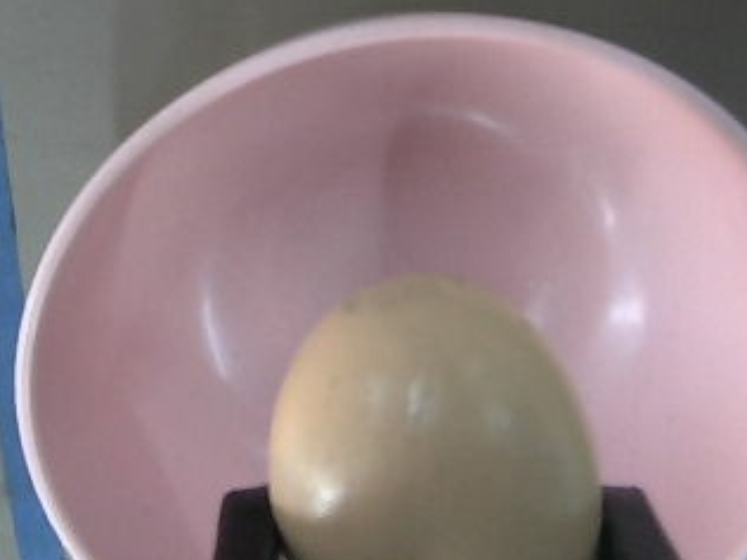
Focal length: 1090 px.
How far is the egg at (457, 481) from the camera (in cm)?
14.3
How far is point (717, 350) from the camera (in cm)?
20.1
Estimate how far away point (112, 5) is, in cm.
20.7
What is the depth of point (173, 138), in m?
0.17
